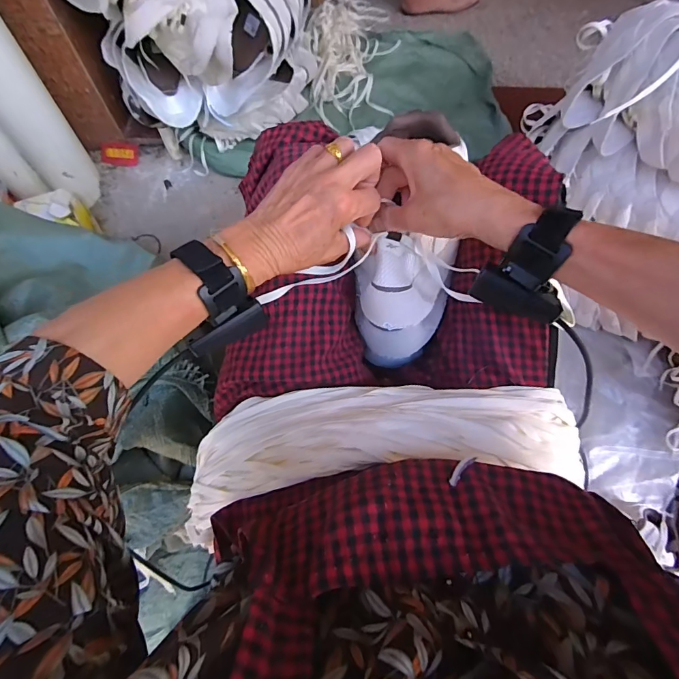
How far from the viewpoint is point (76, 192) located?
90.3 centimetres

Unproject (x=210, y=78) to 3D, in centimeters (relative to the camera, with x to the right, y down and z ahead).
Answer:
(-23.3, -47.3, 72.2)

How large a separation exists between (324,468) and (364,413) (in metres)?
0.057

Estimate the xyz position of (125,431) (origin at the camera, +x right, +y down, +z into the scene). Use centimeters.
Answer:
(-23.5, 10.1, 43.8)

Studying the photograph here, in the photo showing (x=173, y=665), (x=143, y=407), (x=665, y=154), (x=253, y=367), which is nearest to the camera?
(x=173, y=665)

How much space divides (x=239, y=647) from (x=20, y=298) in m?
0.675

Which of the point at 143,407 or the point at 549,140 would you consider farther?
the point at 549,140

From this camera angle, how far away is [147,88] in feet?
2.525

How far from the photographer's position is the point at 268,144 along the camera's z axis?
16.67 inches

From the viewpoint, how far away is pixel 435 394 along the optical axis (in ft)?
1.215

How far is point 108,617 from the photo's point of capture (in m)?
0.185

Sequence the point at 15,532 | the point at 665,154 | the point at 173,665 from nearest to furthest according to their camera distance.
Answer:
1. the point at 173,665
2. the point at 15,532
3. the point at 665,154

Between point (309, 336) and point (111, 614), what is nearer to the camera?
point (111, 614)

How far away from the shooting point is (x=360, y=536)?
232 mm

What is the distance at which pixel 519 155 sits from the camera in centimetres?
40.3

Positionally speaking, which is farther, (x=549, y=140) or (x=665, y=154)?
(x=549, y=140)

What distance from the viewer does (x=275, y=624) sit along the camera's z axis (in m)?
0.189

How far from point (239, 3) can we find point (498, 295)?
2.232ft

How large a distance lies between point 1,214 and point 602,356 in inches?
43.71

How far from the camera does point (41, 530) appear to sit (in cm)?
18.8

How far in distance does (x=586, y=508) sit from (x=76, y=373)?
32.6 cm

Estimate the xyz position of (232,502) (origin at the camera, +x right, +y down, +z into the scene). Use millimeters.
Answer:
(-96, 145, 356)

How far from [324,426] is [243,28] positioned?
2.411 feet
